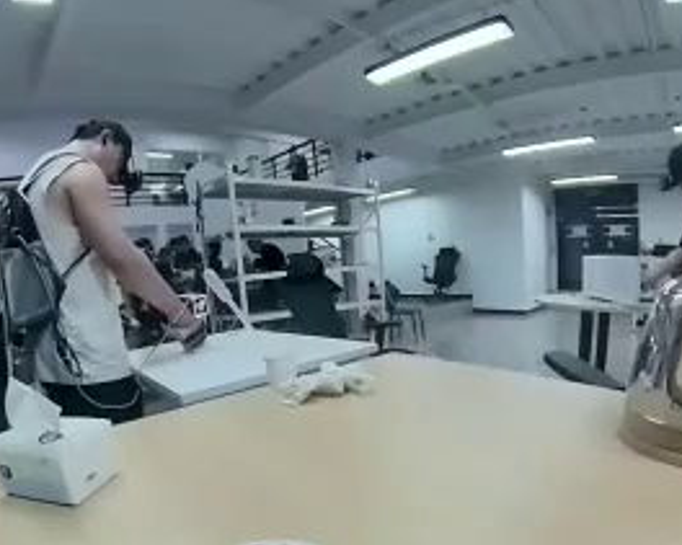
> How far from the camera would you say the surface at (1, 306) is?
Its depth is about 803 mm.
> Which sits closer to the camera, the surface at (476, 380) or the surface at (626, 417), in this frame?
It's the surface at (626, 417).
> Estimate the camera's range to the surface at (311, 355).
Depth: 1009 mm.
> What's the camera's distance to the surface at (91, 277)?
That's 963 mm.
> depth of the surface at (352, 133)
It's about 4862 mm away.
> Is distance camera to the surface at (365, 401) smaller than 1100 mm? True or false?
true
